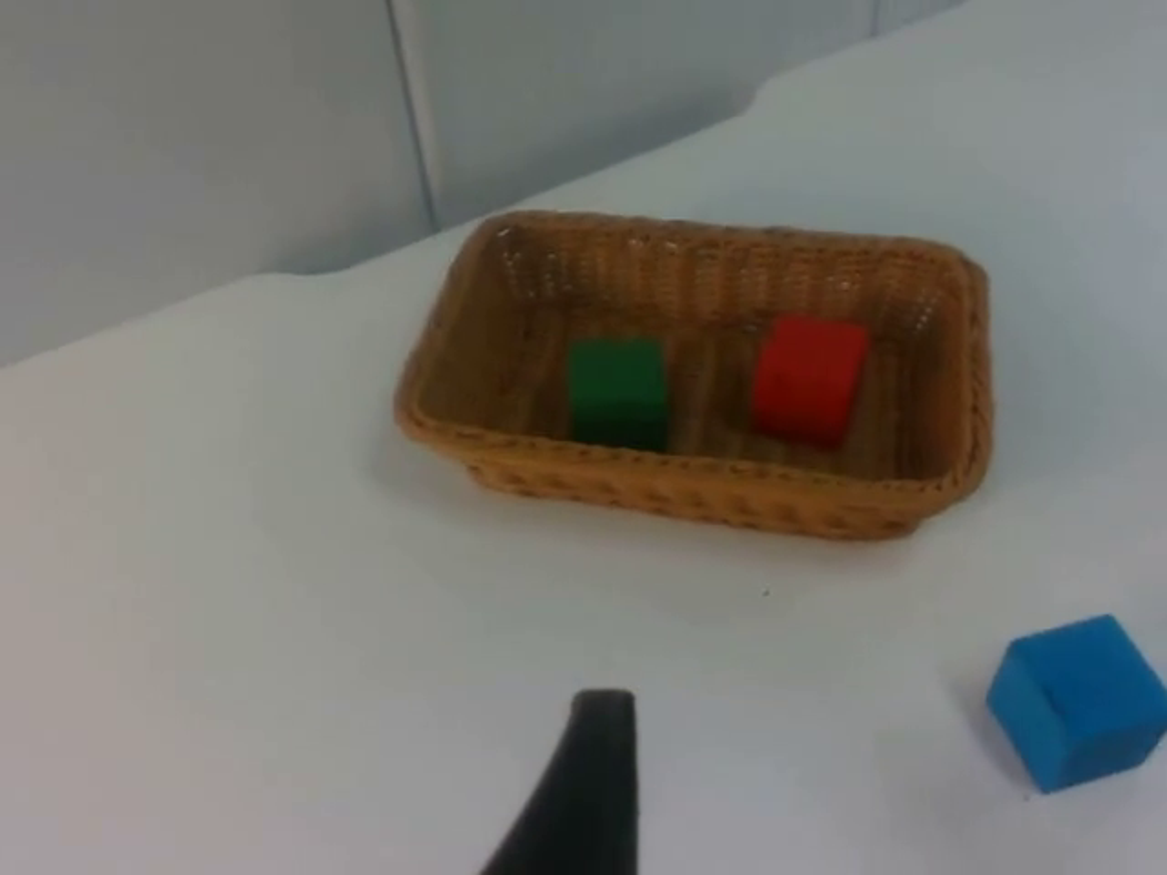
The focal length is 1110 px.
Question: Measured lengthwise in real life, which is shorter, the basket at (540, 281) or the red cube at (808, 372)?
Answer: red cube

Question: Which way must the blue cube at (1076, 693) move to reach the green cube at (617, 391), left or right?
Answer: left

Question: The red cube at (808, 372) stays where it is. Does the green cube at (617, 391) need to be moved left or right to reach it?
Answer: right

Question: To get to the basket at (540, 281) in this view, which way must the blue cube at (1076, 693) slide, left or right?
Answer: left

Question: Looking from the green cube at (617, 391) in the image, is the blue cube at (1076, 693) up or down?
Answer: down

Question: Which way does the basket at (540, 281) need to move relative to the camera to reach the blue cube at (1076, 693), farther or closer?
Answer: closer

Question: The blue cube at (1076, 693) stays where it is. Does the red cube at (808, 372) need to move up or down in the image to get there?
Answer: down

